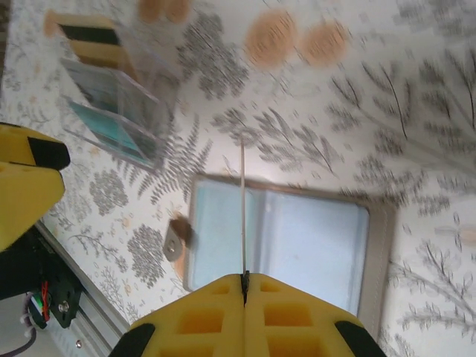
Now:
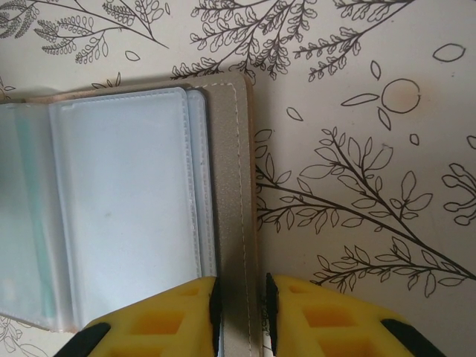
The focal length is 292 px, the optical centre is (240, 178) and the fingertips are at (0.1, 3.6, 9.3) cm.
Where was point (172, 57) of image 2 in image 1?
[340, 183]
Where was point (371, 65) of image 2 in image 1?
[454, 214]
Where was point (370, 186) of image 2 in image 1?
[445, 274]
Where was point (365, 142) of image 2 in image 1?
[445, 251]
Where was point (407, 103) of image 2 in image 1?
[471, 237]
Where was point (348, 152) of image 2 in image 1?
[435, 254]
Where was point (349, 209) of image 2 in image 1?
[431, 283]
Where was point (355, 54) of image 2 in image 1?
[445, 208]
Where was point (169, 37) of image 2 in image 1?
[340, 172]
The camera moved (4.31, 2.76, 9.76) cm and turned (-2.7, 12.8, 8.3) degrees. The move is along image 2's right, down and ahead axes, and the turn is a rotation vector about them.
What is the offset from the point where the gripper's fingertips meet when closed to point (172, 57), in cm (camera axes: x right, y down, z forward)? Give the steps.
Same point in image 1: (340, 183)
Lens distortion: small
Without the rotation = (340, 183) rotated by (2.7, -12.8, -8.3) degrees = (270, 160)
Shift in y = 160 - 57 = 103 px
Pixels from centre = 160 - 178 = -18 px
Depth = (focal length * move down - pixels from centre * move ahead) / shift = (292 * 2.76 - (-18) * 9.76) / 103 = (805.92 - (-175.68)) / 103 = 981.6 / 103 = 9.5 cm
Right of the camera = (x - centre x) * depth / focal length = (172 - 240) * 9.5 / 292 = -2.2 cm
Down from the camera = (y - centre y) * depth / focal length = (57 - 178) * 9.5 / 292 = -3.9 cm
Offset = (right, down, depth) - fingertips = (-2.2, -3.9, 9.5) - (0.1, 3.6, 9.3) = (-2.3, -7.5, 0.2) cm
Between the fingers? no
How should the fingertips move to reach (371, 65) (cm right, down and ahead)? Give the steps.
Same point in image 1: (454, 214)
Lens distortion: small
Without the rotation = (454, 214) rotated by (2.7, -12.8, -8.3) degrees = (368, 174)
Shift in y = 174 - 65 = 109 px
Pixels from centre = 174 - 178 = -4 px
Depth = (focal length * move down - pixels from centre * move ahead) / shift = (292 * 2.76 - (-4) * 9.76) / 109 = (805.92 - (-39.04)) / 109 = 844.96 / 109 = 7.8 cm
Right of the camera = (x - centre x) * depth / focal length = (371 - 240) * 7.8 / 292 = 3.5 cm
Down from the camera = (y - centre y) * depth / focal length = (65 - 178) * 7.8 / 292 = -3.0 cm
Offset = (right, down, depth) - fingertips = (3.5, -3.0, 7.8) - (0.1, 3.6, 9.3) = (3.4, -6.6, -1.5) cm
Between the fingers? no
